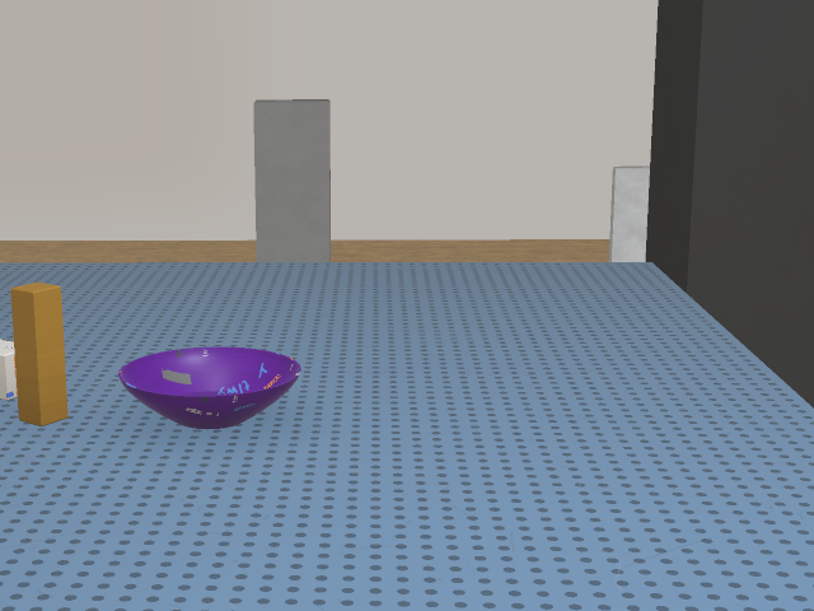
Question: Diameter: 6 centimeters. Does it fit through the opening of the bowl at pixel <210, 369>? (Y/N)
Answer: Y

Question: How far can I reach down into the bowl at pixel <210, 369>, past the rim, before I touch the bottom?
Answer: roughly 2 centimeters

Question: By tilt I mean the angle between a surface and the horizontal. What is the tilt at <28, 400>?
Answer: roughly 90°

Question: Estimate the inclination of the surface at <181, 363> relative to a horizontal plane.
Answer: roughly 50°

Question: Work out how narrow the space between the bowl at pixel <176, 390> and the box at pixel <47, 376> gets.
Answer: roughly 3 centimeters

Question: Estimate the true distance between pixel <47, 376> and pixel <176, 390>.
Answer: roughly 8 centimeters

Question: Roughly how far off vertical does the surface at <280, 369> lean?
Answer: roughly 39°

